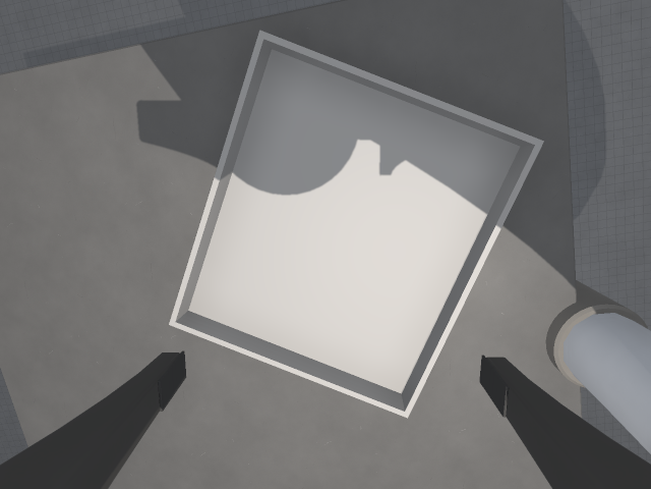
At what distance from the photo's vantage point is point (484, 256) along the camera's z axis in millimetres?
362

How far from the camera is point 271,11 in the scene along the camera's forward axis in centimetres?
109.8

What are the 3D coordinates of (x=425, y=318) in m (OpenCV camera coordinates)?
(0.104, 0.077, 0.411)

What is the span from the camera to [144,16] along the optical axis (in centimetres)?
112.7

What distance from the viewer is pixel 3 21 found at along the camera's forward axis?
116.2cm

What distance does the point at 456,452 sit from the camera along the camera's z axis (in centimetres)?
44.4

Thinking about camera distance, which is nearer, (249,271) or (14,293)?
(249,271)

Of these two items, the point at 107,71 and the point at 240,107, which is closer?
the point at 240,107

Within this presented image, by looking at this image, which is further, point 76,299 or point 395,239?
point 76,299

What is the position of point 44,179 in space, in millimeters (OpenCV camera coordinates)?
(-296, -68, 417)

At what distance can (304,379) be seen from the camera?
0.44 meters

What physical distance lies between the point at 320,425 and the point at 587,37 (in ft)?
3.90

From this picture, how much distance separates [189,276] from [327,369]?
172 millimetres

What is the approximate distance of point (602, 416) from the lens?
1.26 metres

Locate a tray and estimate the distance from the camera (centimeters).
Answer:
[346,224], 39.8 centimeters

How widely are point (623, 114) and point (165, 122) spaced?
1211 mm

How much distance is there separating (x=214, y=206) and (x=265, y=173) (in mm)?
60

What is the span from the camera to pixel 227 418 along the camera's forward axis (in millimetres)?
459
